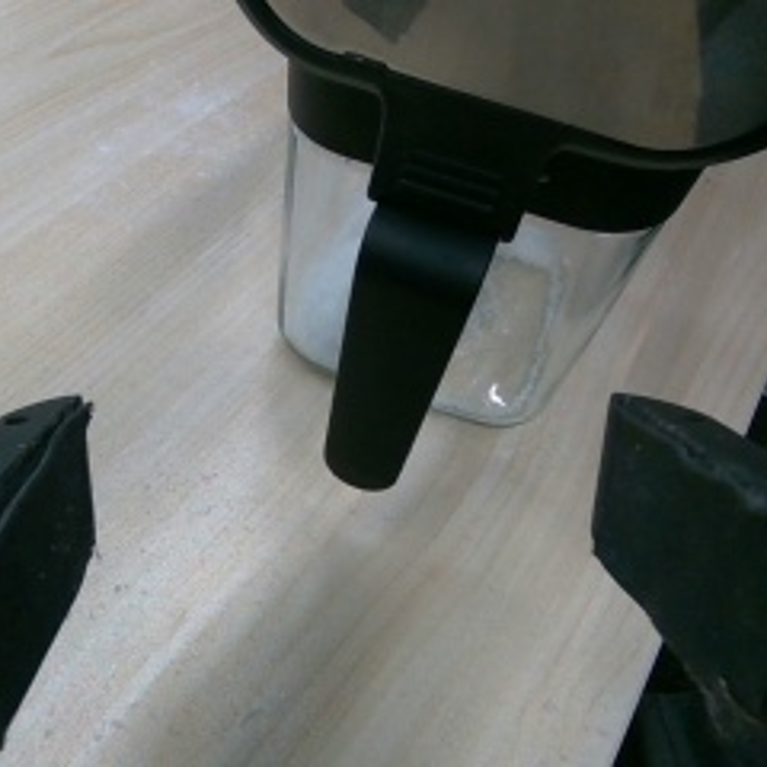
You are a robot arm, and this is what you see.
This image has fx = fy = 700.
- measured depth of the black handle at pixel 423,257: 3.9 in
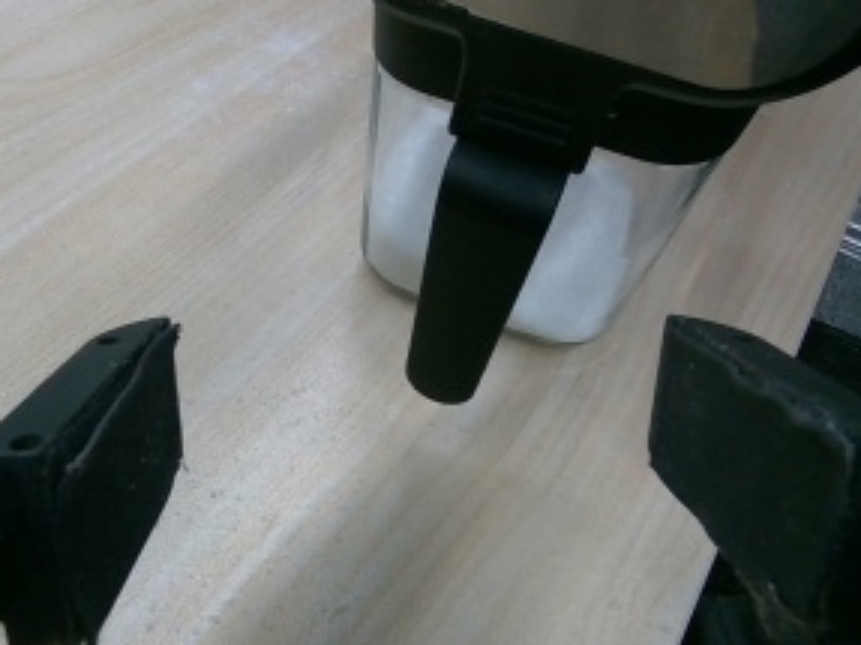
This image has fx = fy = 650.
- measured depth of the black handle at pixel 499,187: 3.9 in
